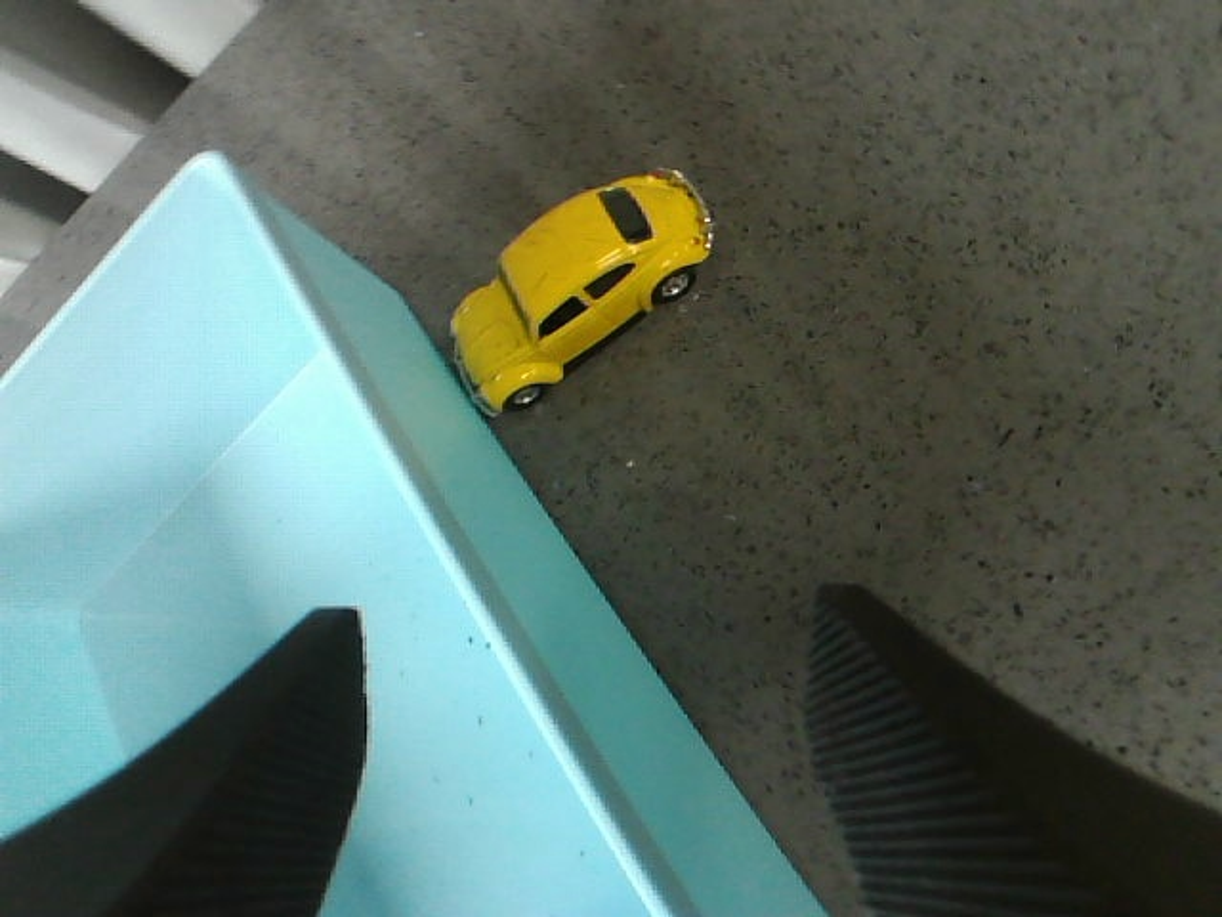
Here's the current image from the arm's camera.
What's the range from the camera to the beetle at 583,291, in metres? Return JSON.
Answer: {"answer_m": 0.329}
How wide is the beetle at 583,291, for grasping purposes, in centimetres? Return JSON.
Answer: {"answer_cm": 4.9}
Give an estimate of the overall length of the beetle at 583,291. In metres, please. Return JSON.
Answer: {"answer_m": 0.112}
